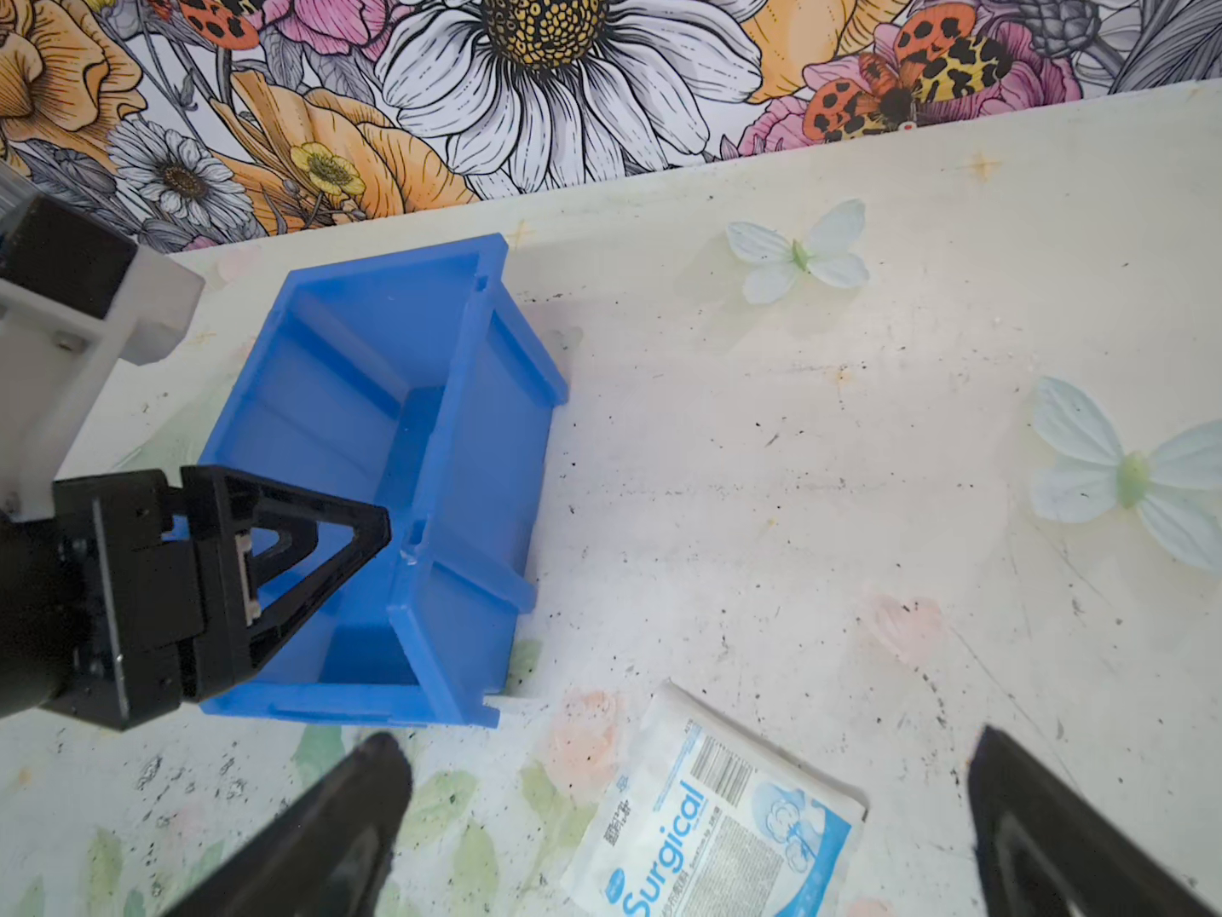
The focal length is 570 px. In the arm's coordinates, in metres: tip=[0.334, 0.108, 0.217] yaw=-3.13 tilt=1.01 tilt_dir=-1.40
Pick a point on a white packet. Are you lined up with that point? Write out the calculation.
White packet: pixel (720, 833)
Where the gripper would land if lowered vertically: (787, 773)
Gap right in the image ≈ -0.032 m
Gap up in the image ≈ -0.023 m
Image right, in the arm's axes = (cos(yaw), sin(yaw)) = (cos(-3.13), sin(-3.13)) = (-1.000, -0.012)
Image up, in the arm's axes = (-sin(yaw), cos(yaw)) = (0.012, -1.000)
Move = gap right × image right + gap up × image up = -0.032 × (-1.000, -0.012) + (-0.023) × (0.012, -1.000) = (0.032, 0.023) m
Target = tip + move = (0.334, 0.108) + (0.032, 0.023) = (0.366, 0.131) m
Length of the move = √(0.032² + 0.023²) = 0.039 m
Lined up (within 0.02 m)? 0.039 ≥ 0.02, so no
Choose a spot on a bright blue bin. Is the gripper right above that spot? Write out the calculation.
Bright blue bin: pixel (396, 393)
Where the gripper would land if lowered vertically: (787, 773)
Gap right in the image ≈ -0.270 m
Gap up in the image ≈ 0.239 m
Image right, in the arm's axes = (cos(yaw), sin(yaw)) = (cos(-3.13), sin(-3.13)) = (-1.000, -0.012)
Image up, in the arm's axes = (-sin(yaw), cos(yaw)) = (0.012, -1.000)
Move = gap right × image right + gap up × image up = -0.270 × (-1.000, -0.012) + 0.239 × (0.012, -1.000) = (0.273, -0.236) m
Target = tip + move = (0.334, 0.108) + (0.273, -0.236) = (0.607, -0.128) m
Length of the move = √(0.273² + (-0.236)²) = 0.361 m
Lined up (within 0.02 m)? 0.361 ≥ 0.02, so no
